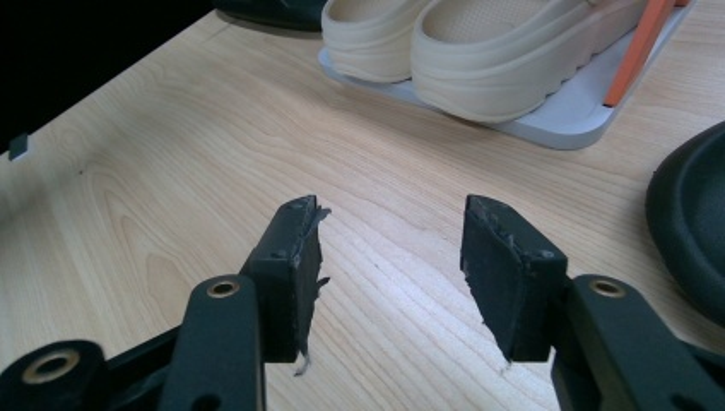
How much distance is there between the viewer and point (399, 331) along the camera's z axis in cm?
18.3

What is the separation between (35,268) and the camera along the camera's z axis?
0.29 m

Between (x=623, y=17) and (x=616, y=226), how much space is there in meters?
0.14

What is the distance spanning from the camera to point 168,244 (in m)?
0.27

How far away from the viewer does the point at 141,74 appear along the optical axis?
0.46m

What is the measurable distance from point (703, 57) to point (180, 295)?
359mm

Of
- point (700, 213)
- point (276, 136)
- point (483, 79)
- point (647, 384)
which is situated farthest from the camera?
point (276, 136)

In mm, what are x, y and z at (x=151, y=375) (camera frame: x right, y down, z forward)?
(-35, 29, 62)

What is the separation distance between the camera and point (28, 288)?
0.915ft

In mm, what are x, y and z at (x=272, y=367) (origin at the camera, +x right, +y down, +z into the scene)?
(-46, 83, 190)

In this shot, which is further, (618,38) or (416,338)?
(618,38)

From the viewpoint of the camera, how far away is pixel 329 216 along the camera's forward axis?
23.8 cm

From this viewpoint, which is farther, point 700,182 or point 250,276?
point 700,182

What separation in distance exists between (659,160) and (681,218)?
0.06 m

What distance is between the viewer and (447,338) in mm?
175

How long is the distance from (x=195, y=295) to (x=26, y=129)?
0.56m

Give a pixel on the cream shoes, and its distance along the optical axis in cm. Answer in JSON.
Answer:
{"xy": [503, 52], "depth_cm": 19.5}

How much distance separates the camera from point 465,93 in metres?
0.21
